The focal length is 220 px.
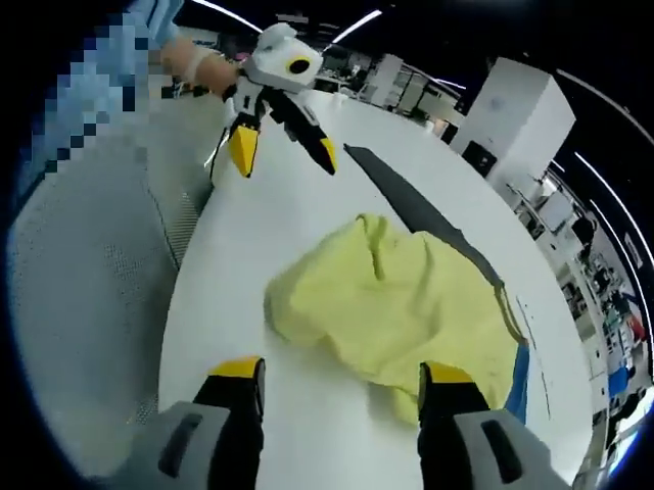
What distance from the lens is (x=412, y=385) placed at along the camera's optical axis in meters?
0.145

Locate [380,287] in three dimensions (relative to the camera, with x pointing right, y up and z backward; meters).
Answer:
(0.044, -0.026, -0.222)

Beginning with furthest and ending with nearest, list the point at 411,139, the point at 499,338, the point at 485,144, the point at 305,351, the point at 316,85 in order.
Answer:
the point at 316,85, the point at 485,144, the point at 411,139, the point at 499,338, the point at 305,351

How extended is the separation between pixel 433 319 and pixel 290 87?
1.042 feet

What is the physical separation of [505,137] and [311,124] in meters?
2.744

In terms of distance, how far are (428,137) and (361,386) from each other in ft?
4.547

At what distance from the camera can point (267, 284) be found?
19.4 cm

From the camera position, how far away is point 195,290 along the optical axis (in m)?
0.163

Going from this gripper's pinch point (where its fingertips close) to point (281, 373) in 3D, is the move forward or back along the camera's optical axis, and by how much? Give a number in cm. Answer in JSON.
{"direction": "forward", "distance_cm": 2.2}

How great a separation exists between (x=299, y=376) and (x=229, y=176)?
0.282 metres

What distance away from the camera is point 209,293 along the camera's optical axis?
6.58 inches

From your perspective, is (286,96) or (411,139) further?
(411,139)

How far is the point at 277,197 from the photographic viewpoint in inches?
10.76

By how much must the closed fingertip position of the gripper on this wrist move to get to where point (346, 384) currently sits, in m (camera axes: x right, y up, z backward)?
(-0.004, -0.046, -0.032)

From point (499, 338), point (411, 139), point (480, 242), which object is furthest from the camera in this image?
point (411, 139)

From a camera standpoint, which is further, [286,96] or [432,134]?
[432,134]

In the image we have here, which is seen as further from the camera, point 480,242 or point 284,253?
point 480,242

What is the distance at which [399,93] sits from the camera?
13.565ft

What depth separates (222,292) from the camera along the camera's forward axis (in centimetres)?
17.3

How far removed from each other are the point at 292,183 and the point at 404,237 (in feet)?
0.591

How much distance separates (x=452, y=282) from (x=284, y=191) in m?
0.264

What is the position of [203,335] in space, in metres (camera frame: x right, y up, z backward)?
(-0.110, -0.060, -0.144)

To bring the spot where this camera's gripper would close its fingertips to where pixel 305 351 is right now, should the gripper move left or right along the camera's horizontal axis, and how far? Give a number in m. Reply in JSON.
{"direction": "left", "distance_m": 0.039}

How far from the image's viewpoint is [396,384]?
0.144 metres

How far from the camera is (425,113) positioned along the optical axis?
4.245 m

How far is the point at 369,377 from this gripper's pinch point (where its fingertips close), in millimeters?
40

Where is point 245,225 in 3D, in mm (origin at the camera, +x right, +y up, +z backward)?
(-106, 42, -228)
